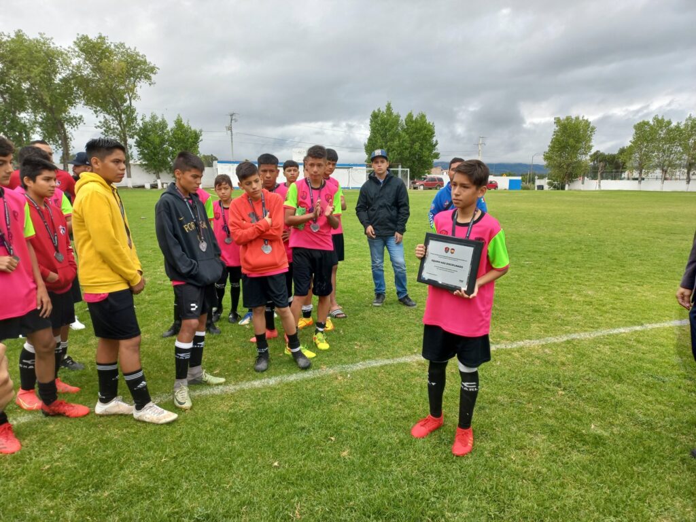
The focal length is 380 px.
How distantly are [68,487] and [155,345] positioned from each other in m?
2.42

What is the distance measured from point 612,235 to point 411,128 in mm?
54282

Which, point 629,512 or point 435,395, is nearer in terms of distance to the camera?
point 629,512

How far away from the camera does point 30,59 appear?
4081 centimetres

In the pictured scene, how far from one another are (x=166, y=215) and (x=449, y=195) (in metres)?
3.38

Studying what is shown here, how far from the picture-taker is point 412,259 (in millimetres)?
9750

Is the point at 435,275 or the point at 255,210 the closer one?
the point at 435,275

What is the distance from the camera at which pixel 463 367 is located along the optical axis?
287cm

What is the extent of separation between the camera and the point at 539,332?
5.06 m

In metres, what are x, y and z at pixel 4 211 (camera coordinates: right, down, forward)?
(-2.50, -0.36, 2.78)

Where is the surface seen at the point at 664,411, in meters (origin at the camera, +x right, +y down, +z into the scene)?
(2.74, 1.30, 3.30)

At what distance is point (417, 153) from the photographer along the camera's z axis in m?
63.3

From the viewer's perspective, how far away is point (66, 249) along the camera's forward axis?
11.9 ft

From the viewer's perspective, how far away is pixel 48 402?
3.24 metres

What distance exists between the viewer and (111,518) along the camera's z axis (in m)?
2.25

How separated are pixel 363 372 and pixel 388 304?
7.90ft

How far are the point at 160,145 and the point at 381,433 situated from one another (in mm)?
58532

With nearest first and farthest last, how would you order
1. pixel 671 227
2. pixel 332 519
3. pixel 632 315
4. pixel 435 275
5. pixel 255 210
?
pixel 332 519 < pixel 435 275 < pixel 255 210 < pixel 632 315 < pixel 671 227

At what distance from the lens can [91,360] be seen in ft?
14.4

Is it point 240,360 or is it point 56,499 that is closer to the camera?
point 56,499

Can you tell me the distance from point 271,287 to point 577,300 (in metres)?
5.16

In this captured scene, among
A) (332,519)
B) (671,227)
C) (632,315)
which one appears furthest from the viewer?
(671,227)

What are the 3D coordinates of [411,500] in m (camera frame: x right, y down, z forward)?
(0.40, 1.50, 2.38)
